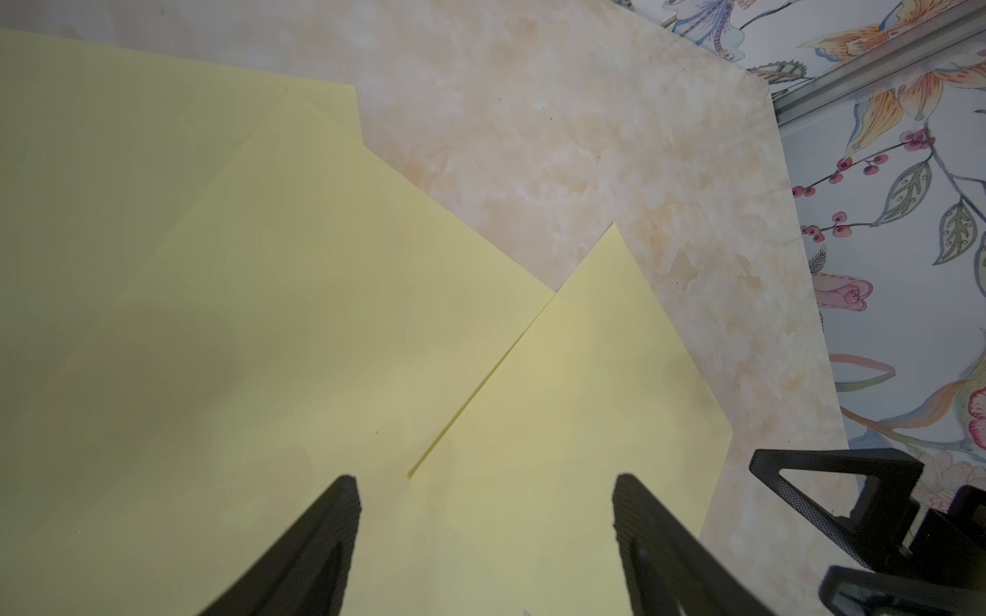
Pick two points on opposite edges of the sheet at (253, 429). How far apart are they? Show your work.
True size ~ 13.6 cm
Endpoints: (107, 313), (415, 557)
Size in pixels = sqrt((415 - 107)**2 + (557 - 313)**2) = 393 px
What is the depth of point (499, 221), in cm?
19.1
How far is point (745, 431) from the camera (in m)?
0.299
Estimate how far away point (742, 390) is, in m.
0.306
